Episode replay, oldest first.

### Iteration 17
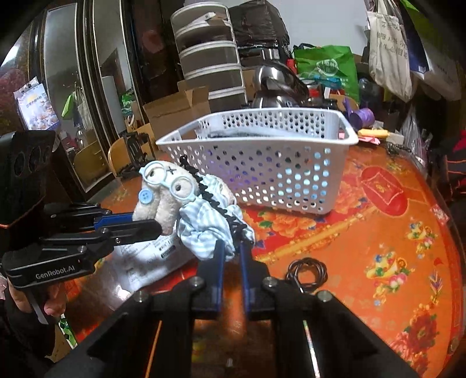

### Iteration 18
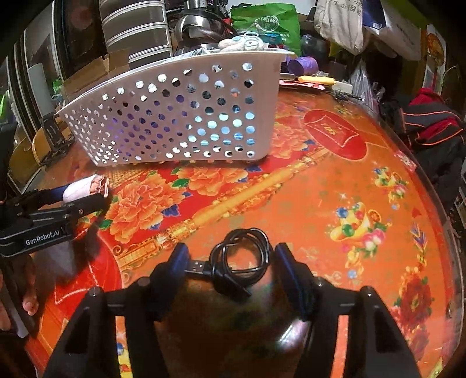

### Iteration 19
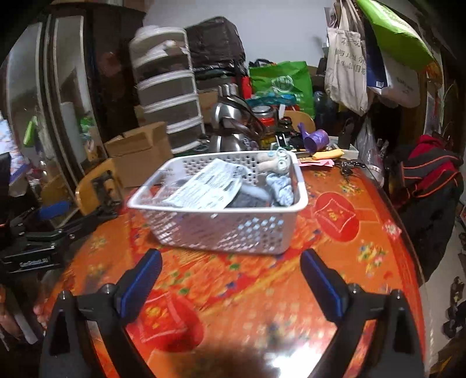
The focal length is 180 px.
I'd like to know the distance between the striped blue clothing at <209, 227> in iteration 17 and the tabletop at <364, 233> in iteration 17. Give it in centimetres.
around 21.9 cm

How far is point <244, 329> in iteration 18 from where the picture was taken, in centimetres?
around 9.8 cm

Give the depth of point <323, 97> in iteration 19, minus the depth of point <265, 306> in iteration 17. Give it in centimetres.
80.9 cm

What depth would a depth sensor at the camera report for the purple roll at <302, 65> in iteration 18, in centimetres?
around 37.2 cm

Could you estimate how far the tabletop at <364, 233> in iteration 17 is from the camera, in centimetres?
around 19.8 cm

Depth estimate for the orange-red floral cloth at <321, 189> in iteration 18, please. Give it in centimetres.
around 17.0 cm

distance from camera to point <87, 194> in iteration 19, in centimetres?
around 52.6 cm

